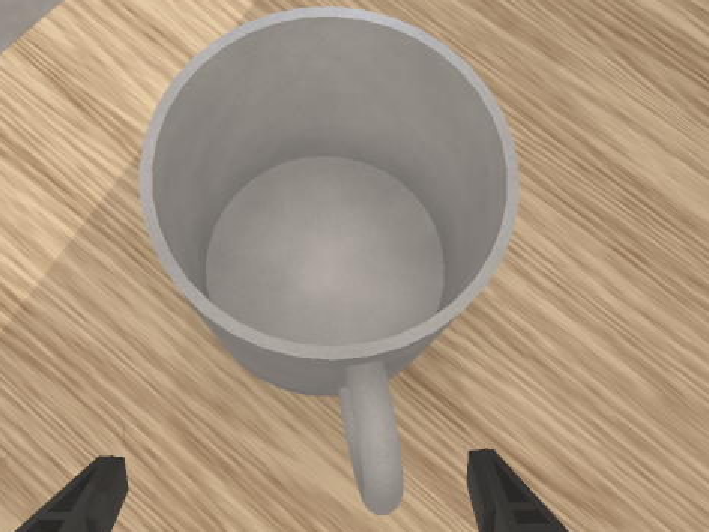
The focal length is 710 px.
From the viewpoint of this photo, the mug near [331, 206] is 0.260 metres away.
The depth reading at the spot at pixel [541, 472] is 0.243 metres.
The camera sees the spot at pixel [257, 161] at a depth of 0.250 metres.
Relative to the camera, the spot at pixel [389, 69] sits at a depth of 0.200 metres.
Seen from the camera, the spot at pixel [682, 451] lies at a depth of 0.247 metres.
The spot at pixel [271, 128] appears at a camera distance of 0.233 metres.
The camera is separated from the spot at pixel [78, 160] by 0.264 metres.
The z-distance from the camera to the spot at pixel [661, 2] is 0.297 metres.
